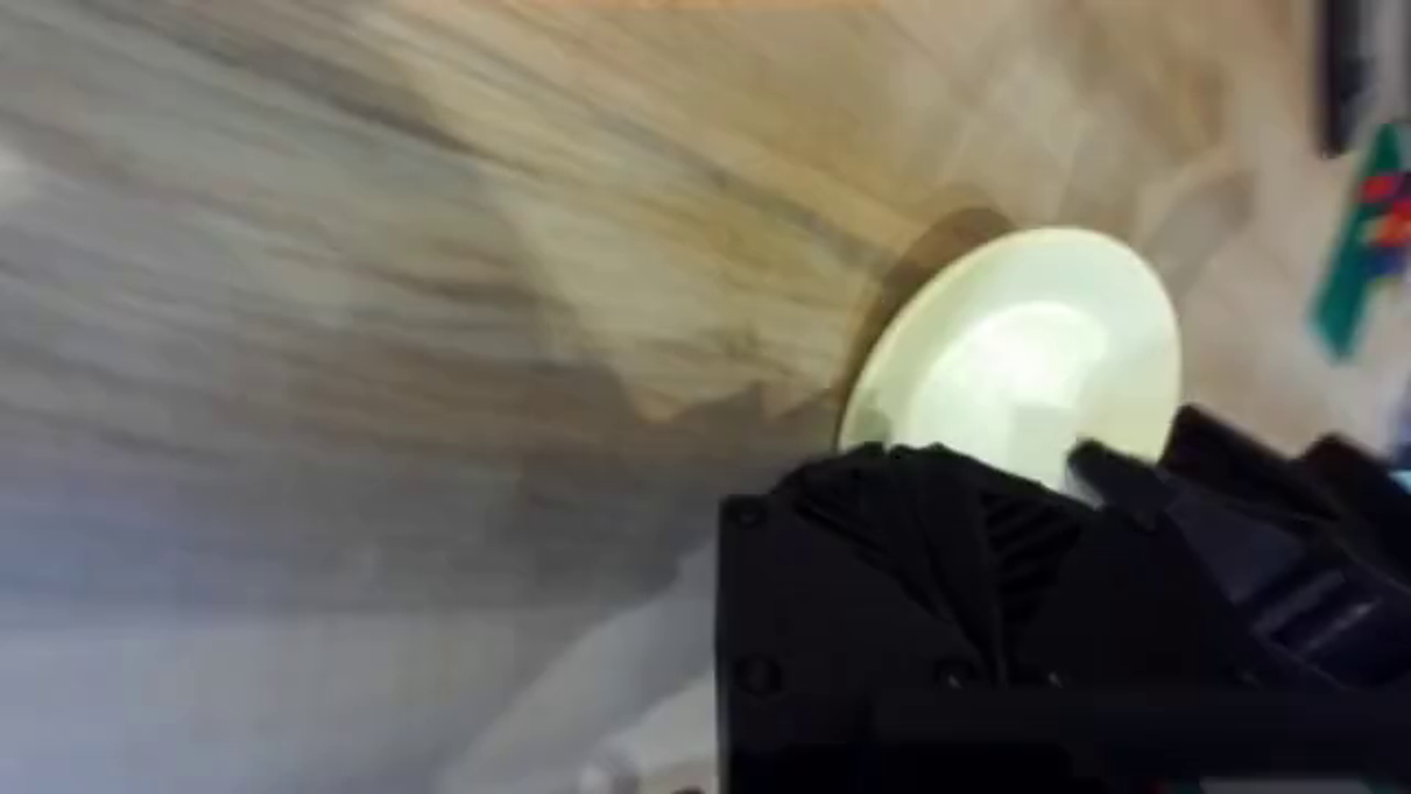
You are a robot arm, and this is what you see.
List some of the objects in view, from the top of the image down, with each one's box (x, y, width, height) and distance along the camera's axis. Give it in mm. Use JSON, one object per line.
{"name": "green plastic object", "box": [1312, 121, 99, 239], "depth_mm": 570}
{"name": "white bowl", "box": [838, 229, 342, 261], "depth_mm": 189}

